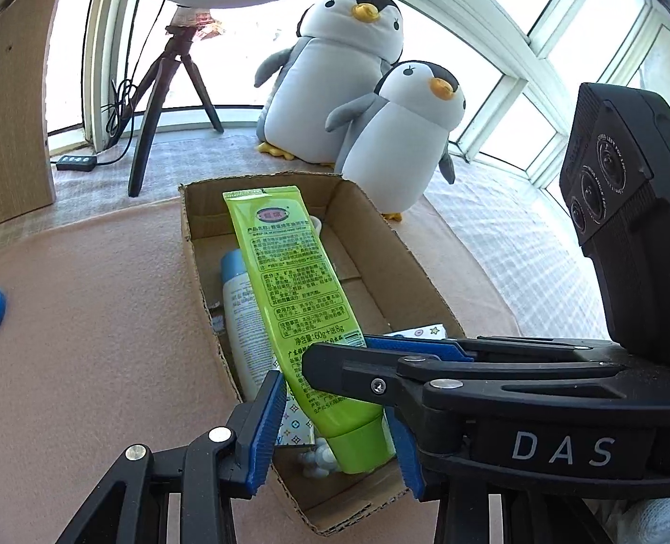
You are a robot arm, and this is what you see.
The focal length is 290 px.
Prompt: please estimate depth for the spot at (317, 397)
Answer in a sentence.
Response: I'd say 11.0 cm.

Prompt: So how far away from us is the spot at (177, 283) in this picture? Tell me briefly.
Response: About 22.1 cm.

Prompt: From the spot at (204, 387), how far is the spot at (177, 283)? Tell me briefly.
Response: Looks like 9.1 cm.

